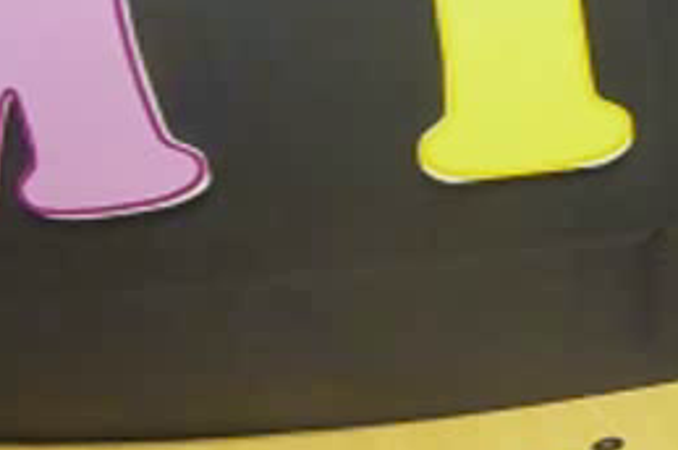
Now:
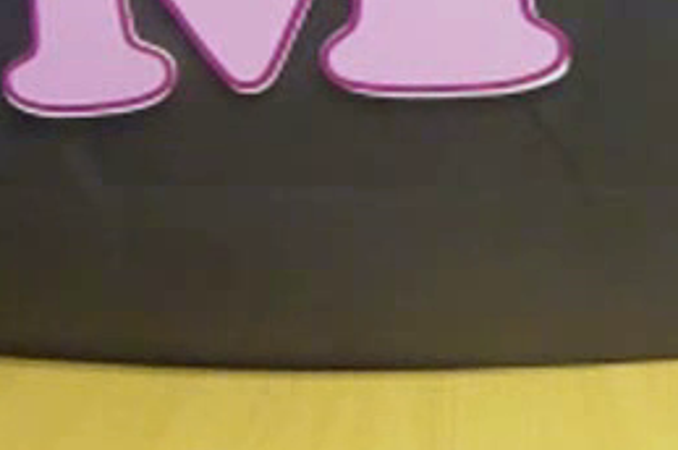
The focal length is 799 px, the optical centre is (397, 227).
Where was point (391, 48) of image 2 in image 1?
[66, 180]
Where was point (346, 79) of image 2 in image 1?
[41, 208]
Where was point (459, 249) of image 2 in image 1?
[171, 339]
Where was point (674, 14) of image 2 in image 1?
[291, 113]
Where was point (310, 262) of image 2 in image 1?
[61, 358]
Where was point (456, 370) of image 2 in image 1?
[214, 443]
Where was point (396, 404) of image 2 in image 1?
out of view
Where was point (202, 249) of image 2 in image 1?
out of view
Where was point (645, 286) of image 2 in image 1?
[351, 359]
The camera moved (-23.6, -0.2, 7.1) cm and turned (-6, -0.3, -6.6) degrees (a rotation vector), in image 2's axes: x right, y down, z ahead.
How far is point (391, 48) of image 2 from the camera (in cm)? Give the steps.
Same point in image 1: (66, 180)
Lens distortion: too large to triangulate
Depth ≈ 48.8 cm
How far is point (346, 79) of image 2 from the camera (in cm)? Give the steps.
Same point in image 1: (41, 208)
Lens distortion: too large to triangulate
Depth ≈ 49.7 cm
